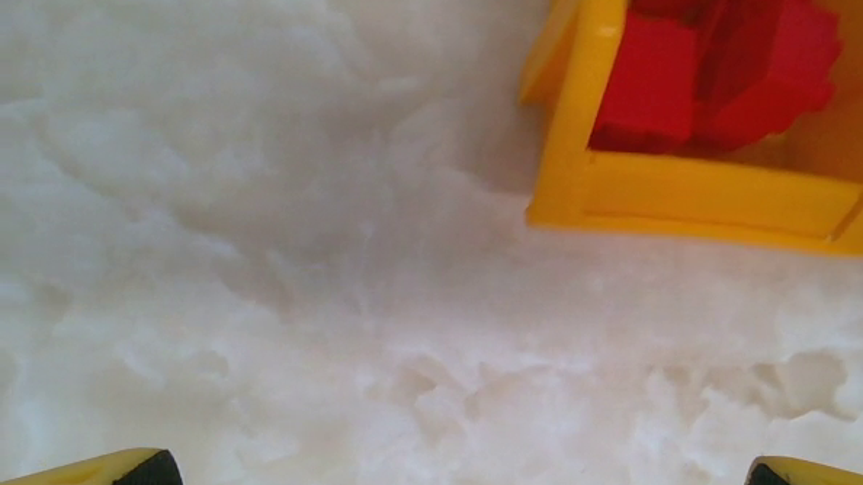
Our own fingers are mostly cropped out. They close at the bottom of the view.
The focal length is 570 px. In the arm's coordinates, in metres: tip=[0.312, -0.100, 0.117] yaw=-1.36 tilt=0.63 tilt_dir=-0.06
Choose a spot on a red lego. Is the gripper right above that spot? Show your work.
Red lego: pixel (647, 108)
Going straight down, the gripper lands at: (401, 418)
Offset right in the image ≈ 0.075 m
Offset up in the image ≈ 0.101 m
Image right, in the arm's axes = (cos(yaw), sin(yaw)) = (cos(-1.36), sin(-1.36)) = (0.209, -0.978)
Image up, in the arm's axes = (-sin(yaw), cos(yaw)) = (0.978, 0.209)
Move = offset right × image right + offset up × image up = 0.075 × (0.209, -0.978) + 0.101 × (0.978, 0.209) = (0.114, -0.052) m
Target = tip + move = (0.312, -0.100) + (0.114, -0.052) = (0.426, -0.152) m
Distance to move = √(0.114² + (-0.052)²) = 0.125 m
Lined up (within 0.02 m)? 0.125 ≥ 0.02, so no
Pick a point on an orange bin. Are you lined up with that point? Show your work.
Orange bin: pixel (837, 185)
Going straight down, the gripper lands at: (401, 418)
Offset right in the image ≈ 0.133 m
Offset up in the image ≈ 0.075 m
Image right, in the arm's axes = (cos(yaw), sin(yaw)) = (cos(-1.36), sin(-1.36)) = (0.209, -0.978)
Image up, in the arm's axes = (-sin(yaw), cos(yaw)) = (0.978, 0.209)
Move = offset right × image right + offset up × image up = 0.133 × (0.209, -0.978) + 0.075 × (0.978, 0.209) = (0.101, -0.114) m
Target = tip + move = (0.312, -0.100) + (0.101, -0.114) = (0.413, -0.214) m
Distance to move = √(0.101² + (-0.114)²) = 0.152 m
Lined up (within 0.02 m)? 0.152 ≥ 0.02, so no
